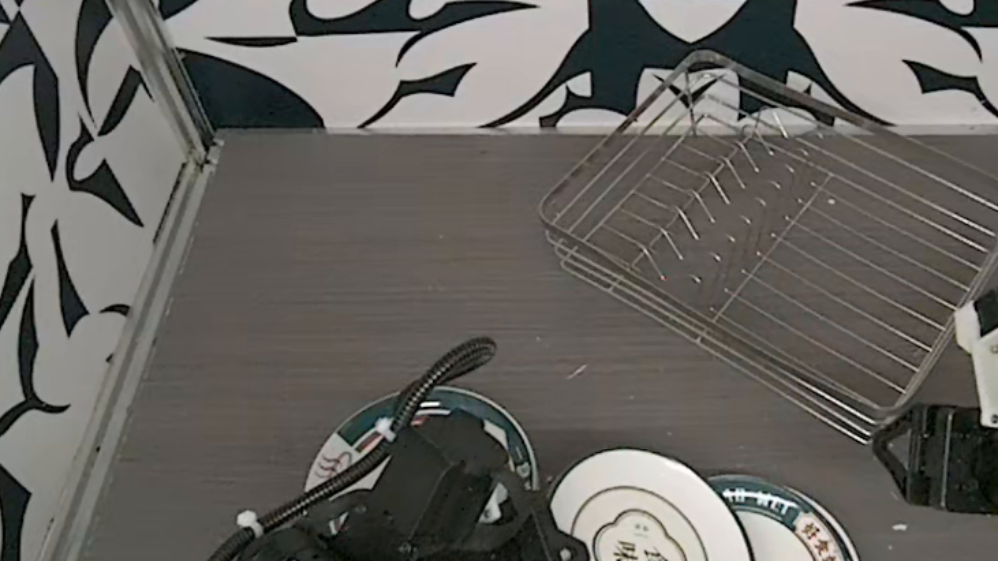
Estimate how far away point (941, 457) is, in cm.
65.3
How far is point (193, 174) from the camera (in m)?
1.261
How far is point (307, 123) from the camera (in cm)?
124.9
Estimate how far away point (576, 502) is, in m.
0.793
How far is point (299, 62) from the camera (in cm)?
118.3
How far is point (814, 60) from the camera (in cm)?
120.2
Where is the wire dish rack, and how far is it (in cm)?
(828, 255), 109.6 cm
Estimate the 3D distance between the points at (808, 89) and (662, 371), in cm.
41.1
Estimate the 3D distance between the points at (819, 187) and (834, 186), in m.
0.017
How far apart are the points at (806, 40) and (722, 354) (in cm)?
40.0
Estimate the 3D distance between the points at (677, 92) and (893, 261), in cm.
31.8
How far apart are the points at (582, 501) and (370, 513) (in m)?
0.241
